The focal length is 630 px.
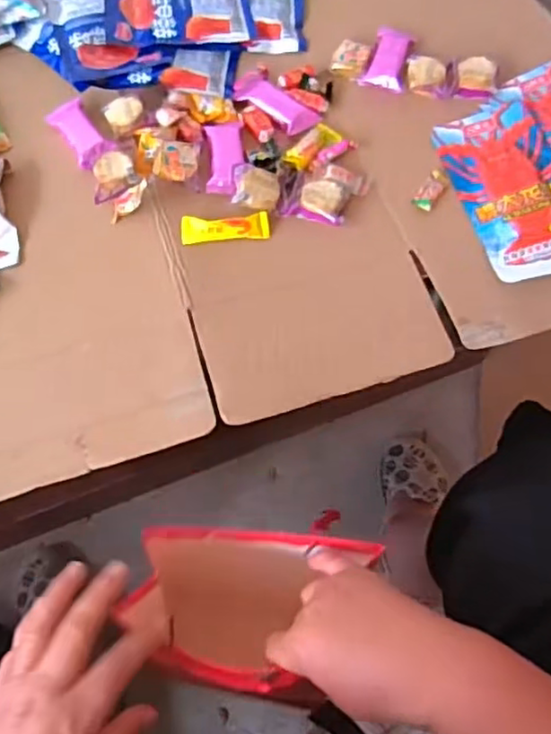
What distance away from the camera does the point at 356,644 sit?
42.2cm

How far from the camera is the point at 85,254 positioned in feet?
1.959

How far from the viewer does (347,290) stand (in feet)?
1.964

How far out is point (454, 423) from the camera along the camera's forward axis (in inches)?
40.65

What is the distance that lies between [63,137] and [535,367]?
0.773 meters

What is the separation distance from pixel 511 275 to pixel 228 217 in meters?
0.268

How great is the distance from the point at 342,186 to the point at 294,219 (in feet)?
0.194

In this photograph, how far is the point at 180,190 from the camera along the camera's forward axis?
61.7cm

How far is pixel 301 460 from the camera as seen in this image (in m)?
0.996

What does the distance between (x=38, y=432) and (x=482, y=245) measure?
0.446 meters

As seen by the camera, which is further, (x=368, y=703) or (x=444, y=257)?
(x=444, y=257)

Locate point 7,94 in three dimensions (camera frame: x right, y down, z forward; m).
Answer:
(-0.311, -0.316, 0.683)

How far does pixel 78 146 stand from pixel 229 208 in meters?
0.180

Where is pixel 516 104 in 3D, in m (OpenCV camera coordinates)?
(0.253, -0.277, 0.660)

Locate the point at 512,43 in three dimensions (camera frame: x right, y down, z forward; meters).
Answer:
(0.278, -0.380, 0.729)

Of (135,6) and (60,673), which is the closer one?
(60,673)

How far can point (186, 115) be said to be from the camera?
64.5 cm

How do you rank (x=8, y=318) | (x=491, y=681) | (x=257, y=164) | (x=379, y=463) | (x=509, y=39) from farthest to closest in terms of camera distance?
(x=379, y=463) → (x=509, y=39) → (x=257, y=164) → (x=8, y=318) → (x=491, y=681)

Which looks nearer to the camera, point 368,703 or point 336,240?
point 368,703

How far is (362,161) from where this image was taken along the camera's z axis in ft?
2.141

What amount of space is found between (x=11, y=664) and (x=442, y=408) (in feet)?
2.574

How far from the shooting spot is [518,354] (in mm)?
1022

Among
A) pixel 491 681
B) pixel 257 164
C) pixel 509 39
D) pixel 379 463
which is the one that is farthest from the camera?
pixel 379 463
